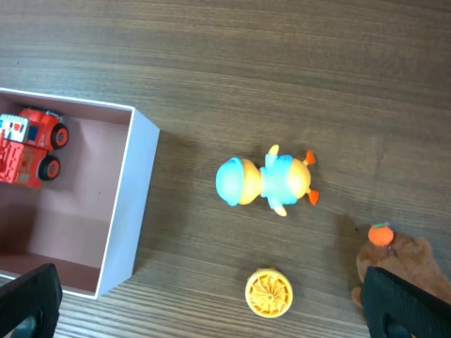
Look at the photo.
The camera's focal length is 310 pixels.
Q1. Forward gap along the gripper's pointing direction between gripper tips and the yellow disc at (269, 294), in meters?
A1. 0.174

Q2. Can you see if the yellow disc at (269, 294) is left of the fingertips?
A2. No

